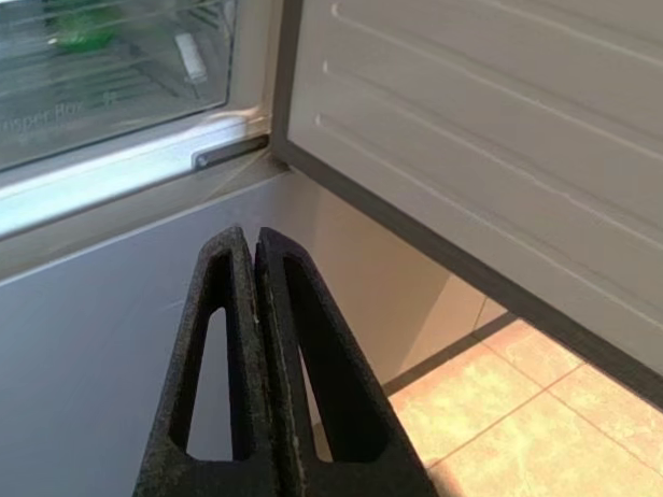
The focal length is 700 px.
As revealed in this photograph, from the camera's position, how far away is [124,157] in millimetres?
697

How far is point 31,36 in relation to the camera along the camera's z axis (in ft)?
1.912

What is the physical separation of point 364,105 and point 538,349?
1.283m

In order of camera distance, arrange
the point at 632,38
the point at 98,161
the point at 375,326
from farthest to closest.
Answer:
the point at 375,326
the point at 98,161
the point at 632,38

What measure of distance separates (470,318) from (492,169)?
3.546 ft

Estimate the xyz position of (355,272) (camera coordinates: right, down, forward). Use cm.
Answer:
(3.0, 3.7, 111.5)

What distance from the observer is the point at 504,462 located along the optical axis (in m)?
1.512

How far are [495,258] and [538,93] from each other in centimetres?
13.9

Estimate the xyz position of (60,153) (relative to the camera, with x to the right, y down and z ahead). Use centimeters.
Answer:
(-26.5, -9.5, 65.4)

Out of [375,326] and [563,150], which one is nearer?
[563,150]

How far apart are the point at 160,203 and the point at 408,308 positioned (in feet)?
2.413

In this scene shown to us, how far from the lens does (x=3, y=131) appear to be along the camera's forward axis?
1.984 ft

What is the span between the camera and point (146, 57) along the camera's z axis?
2.231 feet

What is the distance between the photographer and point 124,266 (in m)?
0.676

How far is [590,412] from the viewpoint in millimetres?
1660

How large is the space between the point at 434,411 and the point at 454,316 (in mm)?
218

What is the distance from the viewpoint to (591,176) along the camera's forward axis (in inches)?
20.80

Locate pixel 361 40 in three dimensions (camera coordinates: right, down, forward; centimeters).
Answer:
(2.1, -18.0, 62.7)

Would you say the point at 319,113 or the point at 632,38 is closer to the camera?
the point at 632,38

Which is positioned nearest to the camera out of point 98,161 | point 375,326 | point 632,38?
point 632,38

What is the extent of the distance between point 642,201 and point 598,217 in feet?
0.104

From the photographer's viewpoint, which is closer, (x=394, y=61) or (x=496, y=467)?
(x=394, y=61)

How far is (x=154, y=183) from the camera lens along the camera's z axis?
73.3 cm
